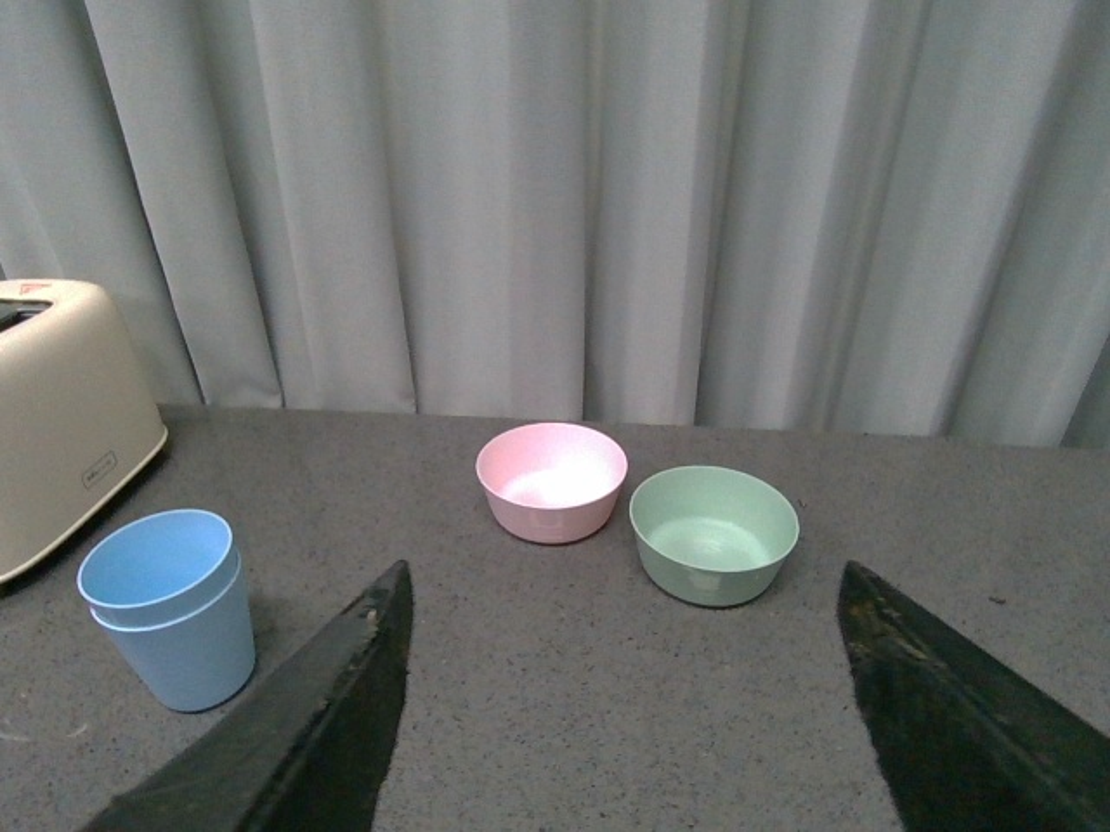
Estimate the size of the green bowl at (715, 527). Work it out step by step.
Real size ≈ 11.5 cm
Edge pixels: (637, 536), (796, 536)
Apparent size = 796 − 637 = 159 px
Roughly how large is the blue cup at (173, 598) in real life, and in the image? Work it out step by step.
Real size ≈ 11.8 cm
Edge pixels: (135, 521), (224, 700)
Apparent size = √((224 − 135)² + (700 − 521)²) = 200 px
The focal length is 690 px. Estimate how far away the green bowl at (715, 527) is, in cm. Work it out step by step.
Distance from the camera = focal length × real size ÷ apparent size = 690 × 11.5 ÷ 159 = 49.9 cm
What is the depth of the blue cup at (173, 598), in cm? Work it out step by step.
Distance from the camera = focal length × real size ÷ apparent size = 690 × 11.8 ÷ 200 = 40.7 cm
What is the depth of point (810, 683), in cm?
42.4
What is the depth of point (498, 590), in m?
0.495
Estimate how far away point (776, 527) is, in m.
0.509
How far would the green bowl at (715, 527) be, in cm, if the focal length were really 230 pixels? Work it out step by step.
Distance from the camera = focal length × real size ÷ apparent size = 230 × 11.5 ÷ 159 = 16.6 cm
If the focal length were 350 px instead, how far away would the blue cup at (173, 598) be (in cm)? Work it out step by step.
Distance from the camera = focal length × real size ÷ apparent size = 350 × 11.8 ÷ 200 = 20.6 cm
